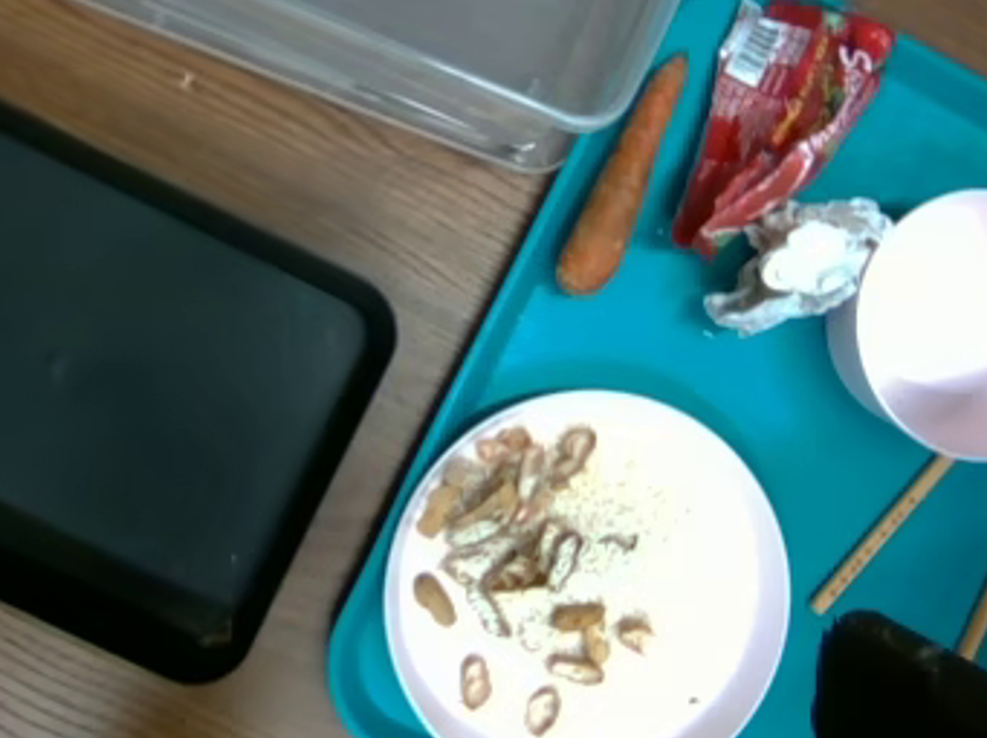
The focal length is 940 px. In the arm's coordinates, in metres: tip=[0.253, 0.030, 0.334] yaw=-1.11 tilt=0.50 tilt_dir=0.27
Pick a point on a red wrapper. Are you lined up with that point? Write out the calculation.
Red wrapper: at (806, 53)
Where the gripper would land: (294, 416)
Offset right in the image ≈ 0.236 m
Offset up in the image ≈ 0.170 m
Image right, in the arm's axes = (cos(yaw), sin(yaw)) = (cos(-1.11), sin(-1.11)) = (0.445, -0.896)
Image up, in the arm's axes = (-sin(yaw), cos(yaw)) = (0.896, 0.445)
Move = offset right × image right + offset up × image up = 0.236 × (0.445, -0.896) + 0.170 × (0.896, 0.445) = (0.257, -0.136) m
Goal = tip + move = (0.253, 0.030) + (0.257, -0.136) = (0.510, -0.106) m
Length of the move = √(0.257² + (-0.136)²) = 0.291 m
Lined up (within 0.02 m)? 0.291 ≥ 0.02, so no
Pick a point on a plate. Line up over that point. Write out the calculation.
Plate: at (649, 722)
Where the gripper would land: (294, 416)
Offset right in the image ≈ 0.166 m
Offset up in the image ≈ -0.142 m
Image right, in the arm's axes = (cos(yaw), sin(yaw)) = (cos(-1.11), sin(-1.11)) = (0.445, -0.896)
Image up, in the arm's axes = (-sin(yaw), cos(yaw)) = (0.896, 0.445)
Move = offset right × image right + offset up × image up = 0.166 × (0.445, -0.896) + (-0.142) × (0.896, 0.445) = (-0.053, -0.212) m
Goal = tip + move = (0.253, 0.030) + (-0.053, -0.212) = (0.200, -0.182) m
Length of the move = √((-0.053)² + (-0.212)²) = 0.219 m
Lined up to begin with (within 0.02 m)? 0.219 ≥ 0.02, so no
